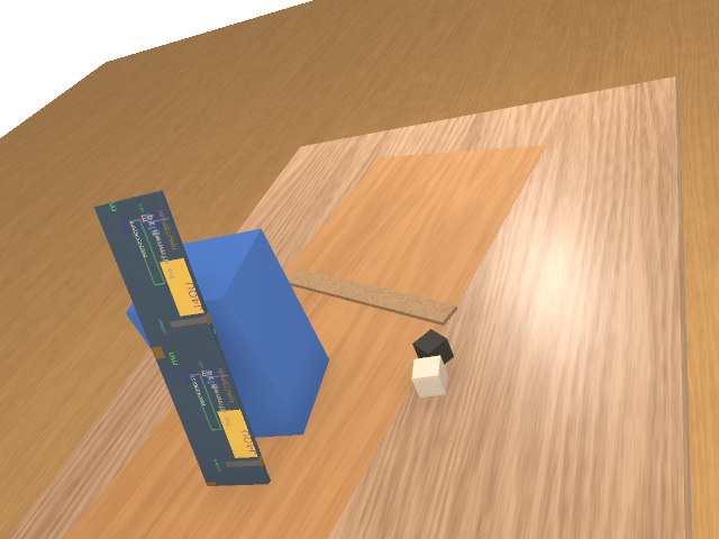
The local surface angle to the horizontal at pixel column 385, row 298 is 0 deg.
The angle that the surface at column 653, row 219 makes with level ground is 0 deg.
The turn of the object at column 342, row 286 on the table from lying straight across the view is 41 deg.
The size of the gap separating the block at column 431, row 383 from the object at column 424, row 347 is 0.4cm.
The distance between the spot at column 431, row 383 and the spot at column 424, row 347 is 3.6cm.
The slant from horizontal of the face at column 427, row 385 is 90 deg.
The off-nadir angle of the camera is 58 deg.
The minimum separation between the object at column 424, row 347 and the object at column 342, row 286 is 2.7cm.
